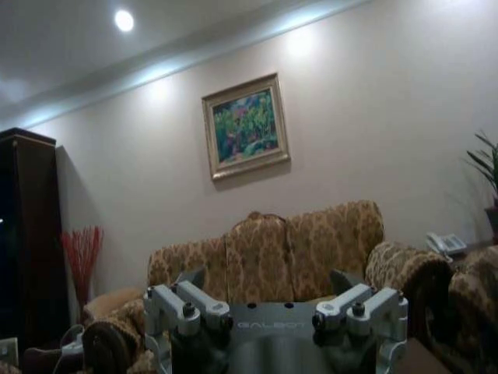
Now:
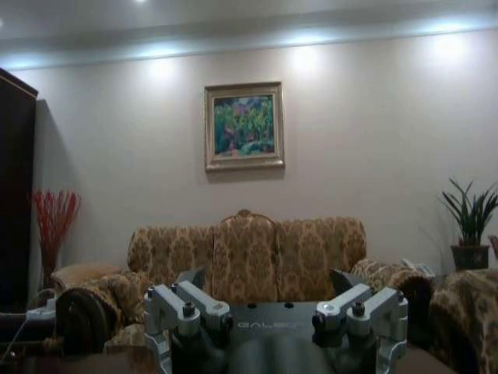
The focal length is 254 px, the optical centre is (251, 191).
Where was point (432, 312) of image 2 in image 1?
[452, 298]
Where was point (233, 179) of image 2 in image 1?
[240, 183]
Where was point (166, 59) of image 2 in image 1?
[163, 79]
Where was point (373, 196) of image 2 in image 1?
[388, 171]
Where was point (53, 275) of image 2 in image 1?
[85, 308]
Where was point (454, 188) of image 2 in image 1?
[482, 143]
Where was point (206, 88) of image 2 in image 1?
[203, 98]
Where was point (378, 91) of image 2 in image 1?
[383, 56]
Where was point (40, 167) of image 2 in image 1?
[65, 208]
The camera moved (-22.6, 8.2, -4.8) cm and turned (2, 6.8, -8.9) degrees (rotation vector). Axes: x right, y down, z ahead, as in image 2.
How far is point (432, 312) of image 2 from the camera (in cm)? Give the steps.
In image 1: (452, 298)
Lens distortion: small, but non-square pixels can throw off triangulation
Estimated depth ≈ 137.1 cm
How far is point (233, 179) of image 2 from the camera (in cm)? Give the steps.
In image 1: (240, 183)
Lens distortion: small
Without the rotation = (240, 183) rotated by (-2, -6.8, 8.9) degrees = (210, 188)
Shift in x = 210 − 233 = -23 px
Pixels from centre = 210 − 251 = -41 px
Depth = (focal length × move right − pixels from centre × move ahead) ÷ shift = (254 × (-22.6) − (-41) × (-4.8)) ÷ (-23) = (-5740.4 − 196.8) ÷ (-23) = -5937.2 ÷ (-23) = 258.1 cm
